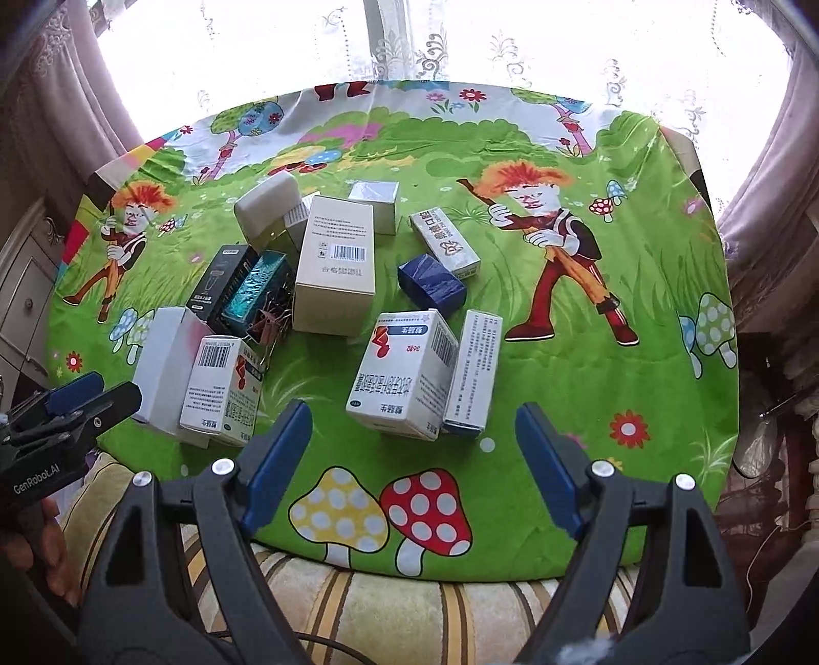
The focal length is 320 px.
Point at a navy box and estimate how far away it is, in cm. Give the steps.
Pixel: (433, 284)
Edge pixels: (409, 260), (454, 312)
Span in the image = √((454 - 409)² + (312 - 260)²) = 69 px
Physical span ≈ 5.2 cm
Depth = focal length × physical span / span in the image = 320 × 5.2 / 69 = 24.1 cm
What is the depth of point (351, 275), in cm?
19.4
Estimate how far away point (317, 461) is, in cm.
18.4
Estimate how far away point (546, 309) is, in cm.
23.5
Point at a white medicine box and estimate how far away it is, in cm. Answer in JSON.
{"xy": [405, 374], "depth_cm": 16.4}
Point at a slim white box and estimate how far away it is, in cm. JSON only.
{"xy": [474, 374], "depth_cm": 17.4}
